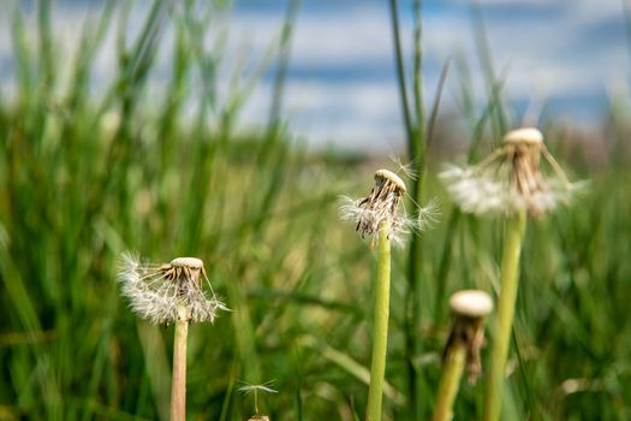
Operator: Work out how far the dandelion seed at 512,179 is from point 460,357. I need it in meters. Answer in a sentence.
Robot: The segment joining the dandelion seed at 512,179 and point 460,357 has a length of 0.055 metres.
Operator: Where along the depth axis is the dandelion seed at 512,179, counting from the camera (meters)? Answer in a sentence.
Robot: The depth of the dandelion seed at 512,179 is 0.320 metres.
Operator: Distance of point 460,357 from the lens (meters)? Answer in a sentence.
Robot: Seen from the camera, point 460,357 lies at a depth of 0.289 metres.
